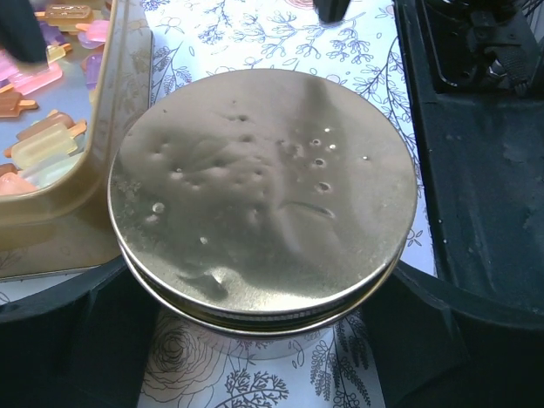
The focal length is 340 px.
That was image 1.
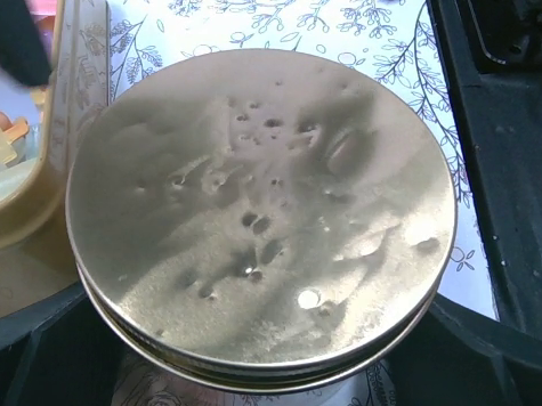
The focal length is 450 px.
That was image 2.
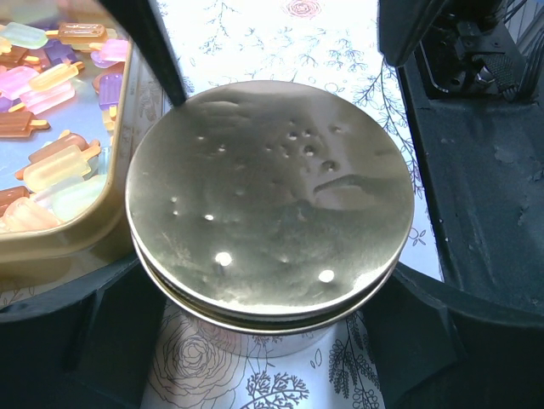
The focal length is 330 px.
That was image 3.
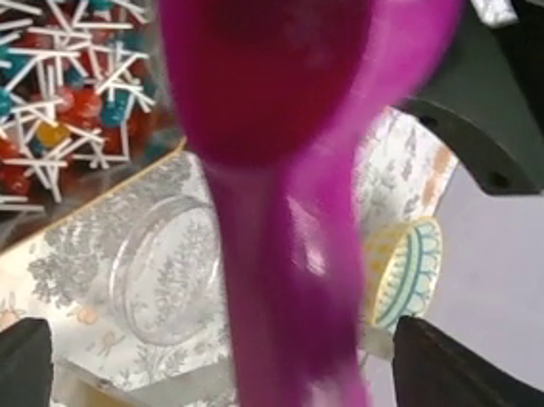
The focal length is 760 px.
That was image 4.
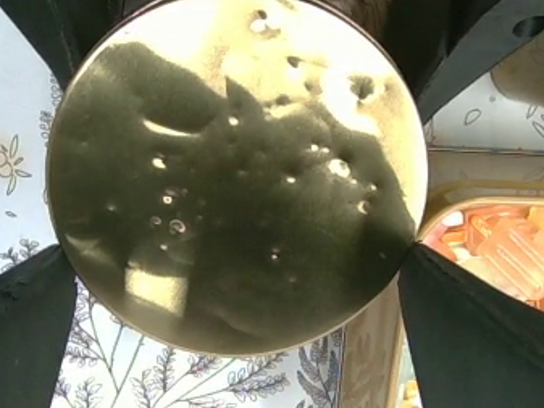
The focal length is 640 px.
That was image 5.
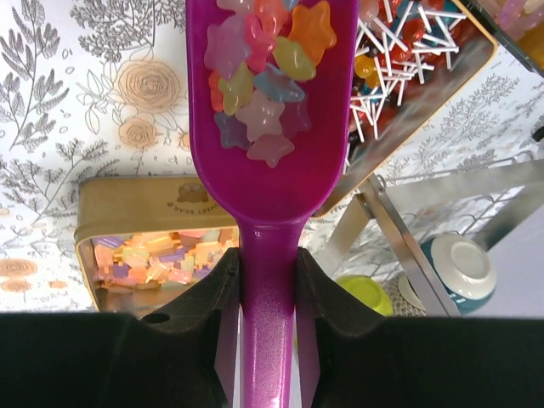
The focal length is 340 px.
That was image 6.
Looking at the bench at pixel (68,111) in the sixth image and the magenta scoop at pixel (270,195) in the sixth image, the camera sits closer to the magenta scoop.
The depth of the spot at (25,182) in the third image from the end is 36 centimeters.
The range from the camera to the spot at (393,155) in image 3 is 10 centimeters.
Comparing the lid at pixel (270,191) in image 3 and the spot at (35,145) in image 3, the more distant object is the spot at (35,145) in image 3.
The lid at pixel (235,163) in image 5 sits 13 centimeters from the camera.
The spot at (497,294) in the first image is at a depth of 15 centimeters.
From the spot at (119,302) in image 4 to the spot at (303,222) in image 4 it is 34 centimeters.
